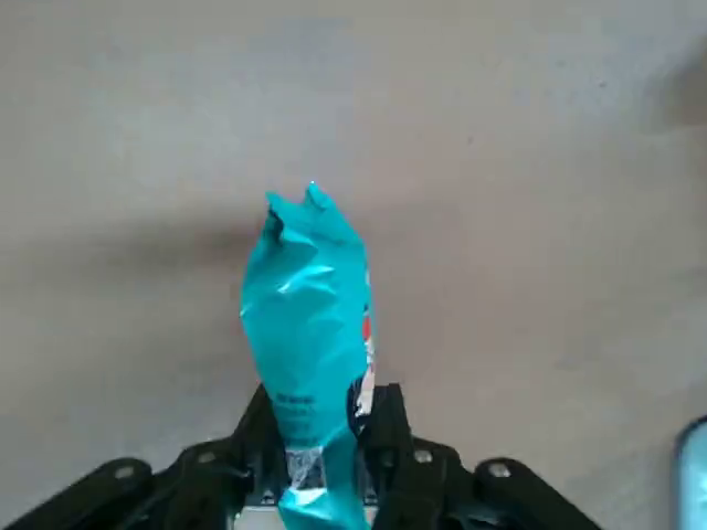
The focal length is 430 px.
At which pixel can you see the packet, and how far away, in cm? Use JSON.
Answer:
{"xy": [309, 309], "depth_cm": 9.7}

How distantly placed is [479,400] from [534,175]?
0.146 m

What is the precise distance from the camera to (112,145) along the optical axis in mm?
189

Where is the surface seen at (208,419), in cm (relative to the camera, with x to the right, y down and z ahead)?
(-7.9, 8.0, 22.6)

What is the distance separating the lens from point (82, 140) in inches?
7.30

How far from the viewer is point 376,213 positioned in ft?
0.759

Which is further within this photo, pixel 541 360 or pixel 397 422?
pixel 541 360

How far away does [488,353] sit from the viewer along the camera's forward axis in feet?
0.890

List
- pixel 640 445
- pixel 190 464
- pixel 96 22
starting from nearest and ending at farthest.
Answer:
pixel 190 464, pixel 96 22, pixel 640 445

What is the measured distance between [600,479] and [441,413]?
0.531ft

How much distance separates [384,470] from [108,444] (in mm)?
176

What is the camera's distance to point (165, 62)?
0.189 m

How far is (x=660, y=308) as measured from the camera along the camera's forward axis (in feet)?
1.012

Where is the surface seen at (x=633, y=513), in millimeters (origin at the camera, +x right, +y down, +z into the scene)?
(225, 199, 345)

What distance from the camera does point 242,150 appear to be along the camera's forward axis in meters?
0.205

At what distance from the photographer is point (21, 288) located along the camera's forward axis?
0.622 feet

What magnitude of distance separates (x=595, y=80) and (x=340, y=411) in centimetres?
25.7

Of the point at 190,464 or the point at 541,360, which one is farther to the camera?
the point at 541,360
